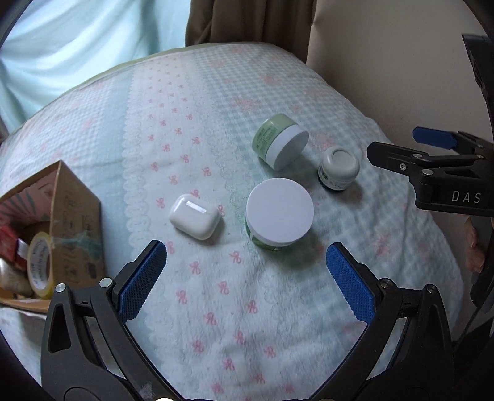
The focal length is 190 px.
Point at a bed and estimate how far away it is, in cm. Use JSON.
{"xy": [216, 308], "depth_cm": 17.2}
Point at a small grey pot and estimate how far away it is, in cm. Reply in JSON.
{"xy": [339, 167], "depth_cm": 22.1}
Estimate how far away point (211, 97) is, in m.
0.340
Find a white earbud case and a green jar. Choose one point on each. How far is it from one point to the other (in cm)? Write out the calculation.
White earbud case: at (195, 221), depth ≈ 20.6 cm
Green jar: at (279, 142), depth ≈ 21.8 cm
Offset across the image ≈ 13.3 cm
Depth offset = 21.8 − 20.6 = 1.2 cm
Total distance = √(offset across the image² + depth offset²) = √(13.3² + 1.2²) = 13.4 cm
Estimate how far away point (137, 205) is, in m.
0.225
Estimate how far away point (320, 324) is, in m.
0.160
